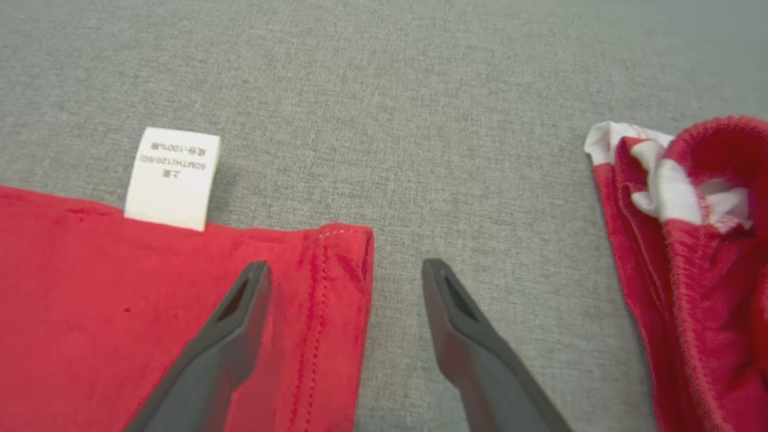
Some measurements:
**Question:** What's the depth of the care label at (172,178) in this frame? Tell me briefly.
**Answer:** 12.5 cm, roughly.

**Question:** What width must the gripper clear to close on the care label at (172,178)? Tell me briefly.
**Answer:** Looks like 2.7 cm.

